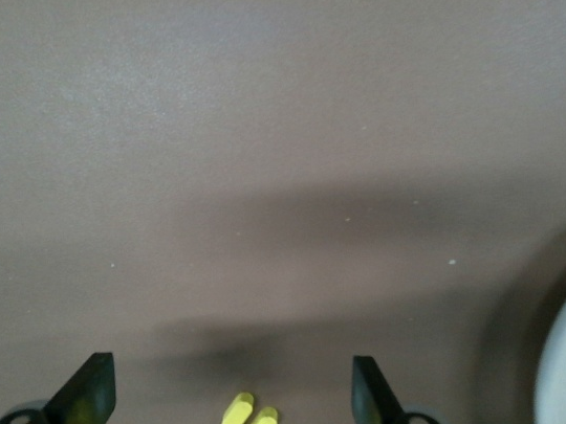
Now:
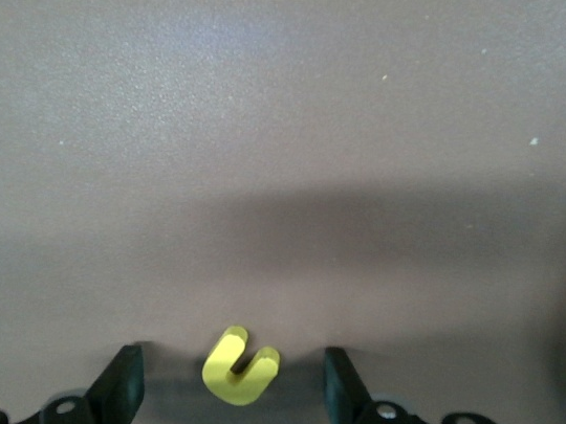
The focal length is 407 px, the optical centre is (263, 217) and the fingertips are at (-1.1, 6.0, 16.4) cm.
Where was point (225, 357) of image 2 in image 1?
[238, 417]
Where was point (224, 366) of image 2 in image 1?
[237, 423]
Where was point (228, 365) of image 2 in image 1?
[240, 423]
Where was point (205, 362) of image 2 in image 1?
[223, 421]
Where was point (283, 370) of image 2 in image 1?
[280, 423]
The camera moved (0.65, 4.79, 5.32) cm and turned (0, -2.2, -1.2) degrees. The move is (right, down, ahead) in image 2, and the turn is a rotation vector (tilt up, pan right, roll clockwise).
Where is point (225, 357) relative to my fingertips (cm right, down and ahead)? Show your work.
Match in image 1: (238, 417)
Lens distortion: small
With the camera's turn undone = (238, 417) rotated by (0, 2.2, 1.2) degrees = (249, 416)
Shift in y = 416 − 357 = 59 px
Pixels from centre = 416 − 217 = 199 px
Depth = (focal length × move down − pixels from centre × move ahead) ÷ shift = (407 × 4.79 − 199 × 5.32) ÷ 59 = (1949.53 − 1058.68) ÷ 59 = 890.85 ÷ 59 = 15.1 cm
Right of the camera = (x − centre x) × depth ÷ focal length = (225 − 263) × 15.1 ÷ 407 = -1.4 cm
Down from the camera = (y − centre y) × depth ÷ focal length = (357 − 217) × 15.1 ÷ 407 = 5.2 cm
Offset = (right, down, depth) − fingertips = (-1.4, 5.2, 15.1) − (-1.1, 6.0, 16.4) = (-0.3, -0.8, -1.3) cm
Is that point where the fingertips would close? yes
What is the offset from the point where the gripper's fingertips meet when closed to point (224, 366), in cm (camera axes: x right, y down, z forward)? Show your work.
Match in image 1: (237, 423)
Lens distortion: small
With the camera's turn undone = (237, 423) rotated by (0, 2.2, 1.2) degrees = (248, 422)
Shift in y = 422 − 366 = 56 px
Pixels from centre = 422 − 217 = 205 px
Depth = (focal length × move down − pixels from centre × move ahead) ÷ shift = (407 × 4.79 − 205 × 5.32) ÷ 56 = (1949.53 − 1090.6) ÷ 56 = 858.93 ÷ 56 = 15.3 cm
Right of the camera = (x − centre x) × depth ÷ focal length = (224 − 263) × 15.3 ÷ 407 = -1.5 cm
Down from the camera = (y − centre y) × depth ÷ focal length = (366 − 217) × 15.3 ÷ 407 = 5.6 cm
Offset = (right, down, depth) − fingertips = (-1.5, 5.6, 15.3) − (-1.1, 6.0, 16.4) = (-0.4, -0.4, -1.1) cm
Is that point where the fingertips would close? yes
